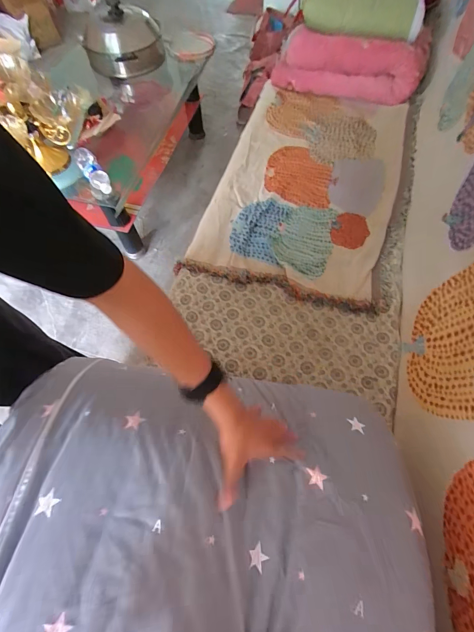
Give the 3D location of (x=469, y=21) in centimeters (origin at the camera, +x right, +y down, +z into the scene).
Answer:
(78.6, -99.4, 102.9)

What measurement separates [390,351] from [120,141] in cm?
150.2

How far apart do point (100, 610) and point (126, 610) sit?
3.1cm

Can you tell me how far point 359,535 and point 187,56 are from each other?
1.82 meters

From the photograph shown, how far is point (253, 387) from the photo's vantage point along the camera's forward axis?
594mm

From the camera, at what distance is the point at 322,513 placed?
0.43 metres

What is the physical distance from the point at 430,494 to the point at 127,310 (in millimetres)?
694

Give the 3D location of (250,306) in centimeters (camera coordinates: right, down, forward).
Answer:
(3.7, -2.7, 86.4)

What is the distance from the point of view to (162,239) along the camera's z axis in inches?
58.58

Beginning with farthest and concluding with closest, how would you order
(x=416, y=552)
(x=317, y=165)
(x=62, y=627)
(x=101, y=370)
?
(x=317, y=165), (x=101, y=370), (x=416, y=552), (x=62, y=627)

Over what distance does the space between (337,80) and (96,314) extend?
140.2cm

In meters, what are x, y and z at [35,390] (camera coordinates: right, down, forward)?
(-0.342, 0.126, 0.518)

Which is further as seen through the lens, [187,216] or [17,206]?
[187,216]

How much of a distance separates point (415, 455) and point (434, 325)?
11.56 inches

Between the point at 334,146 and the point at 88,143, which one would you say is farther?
the point at 88,143

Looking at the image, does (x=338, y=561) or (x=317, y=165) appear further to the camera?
(x=317, y=165)

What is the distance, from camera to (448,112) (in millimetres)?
983

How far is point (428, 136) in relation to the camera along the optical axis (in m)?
1.06

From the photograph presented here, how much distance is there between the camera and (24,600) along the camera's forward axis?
367 millimetres

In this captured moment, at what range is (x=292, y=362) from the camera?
79.1 centimetres

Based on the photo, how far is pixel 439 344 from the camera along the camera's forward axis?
680mm

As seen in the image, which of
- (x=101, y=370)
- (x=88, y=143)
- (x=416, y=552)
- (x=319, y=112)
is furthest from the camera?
(x=88, y=143)

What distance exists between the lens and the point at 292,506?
0.43 meters
